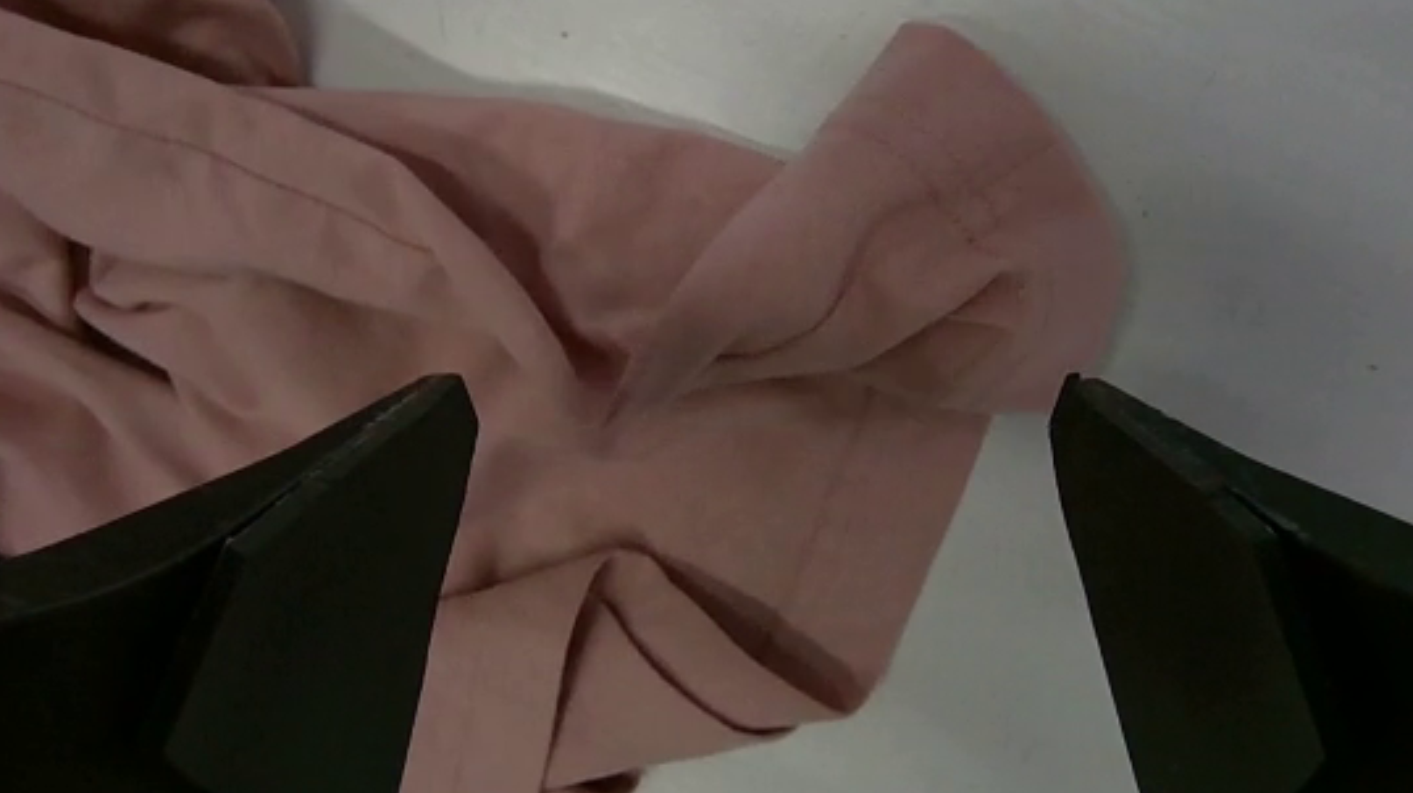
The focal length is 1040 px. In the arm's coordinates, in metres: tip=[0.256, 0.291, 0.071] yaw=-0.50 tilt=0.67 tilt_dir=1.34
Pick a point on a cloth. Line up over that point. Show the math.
Cloth: pixel (739, 358)
Where the gripper would land: (809, 317)
Error right in the image ~ -0.014 m
Error up in the image ~ -0.011 m
Image right, in the arm's axes = (cos(yaw), sin(yaw)) = (cos(-0.50), sin(-0.50)) = (0.878, -0.479)
Image up, in the arm's axes = (-sin(yaw), cos(yaw)) = (0.479, 0.878)
Move = error right * image right + error up * image up = -0.014 * (0.878, -0.479) + (-0.011) * (0.479, 0.878) = (-0.018, -0.003) m
New position = tip + move = (0.256, 0.291) + (-0.018, -0.003) = (0.238, 0.288) m
Length of the move = sqrt((-0.018)**2 + (-0.003)**2) = 0.018 m
Lined up to begin with (within 0.02 m)? 0.018 < 0.02, so yes
